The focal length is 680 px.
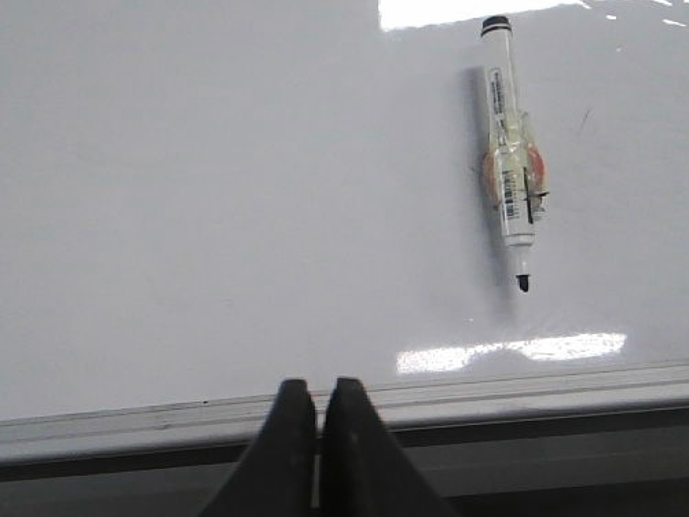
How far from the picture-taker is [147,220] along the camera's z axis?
0.345m

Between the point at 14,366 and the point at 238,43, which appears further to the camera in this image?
the point at 238,43

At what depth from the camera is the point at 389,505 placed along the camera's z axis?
78 mm

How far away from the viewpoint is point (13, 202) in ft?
1.143

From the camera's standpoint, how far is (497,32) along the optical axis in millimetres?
335

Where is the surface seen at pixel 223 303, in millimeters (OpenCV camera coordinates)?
(-60, 22, 335)

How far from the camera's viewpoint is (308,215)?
1.131 ft

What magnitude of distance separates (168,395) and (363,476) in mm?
261

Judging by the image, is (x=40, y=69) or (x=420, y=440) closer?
(x=420, y=440)

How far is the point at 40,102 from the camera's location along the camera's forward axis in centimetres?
36.1

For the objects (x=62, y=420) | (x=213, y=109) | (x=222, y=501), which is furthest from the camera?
(x=213, y=109)

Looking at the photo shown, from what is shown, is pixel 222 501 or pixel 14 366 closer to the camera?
pixel 222 501

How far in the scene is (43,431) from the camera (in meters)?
0.322

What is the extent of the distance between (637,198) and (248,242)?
196mm

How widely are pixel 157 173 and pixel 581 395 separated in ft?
0.772

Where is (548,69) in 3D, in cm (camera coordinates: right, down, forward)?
(10.8, -10.0, 36.2)

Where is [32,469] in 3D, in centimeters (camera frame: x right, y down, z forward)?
(-15.0, 10.1, 32.7)

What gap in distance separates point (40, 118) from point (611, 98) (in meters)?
0.302

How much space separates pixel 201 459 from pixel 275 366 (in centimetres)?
5.7

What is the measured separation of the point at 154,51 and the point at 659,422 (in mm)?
317

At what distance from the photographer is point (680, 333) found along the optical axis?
1.090 ft

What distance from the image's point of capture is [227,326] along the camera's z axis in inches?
13.10

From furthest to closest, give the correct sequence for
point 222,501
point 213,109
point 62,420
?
point 213,109 → point 62,420 → point 222,501
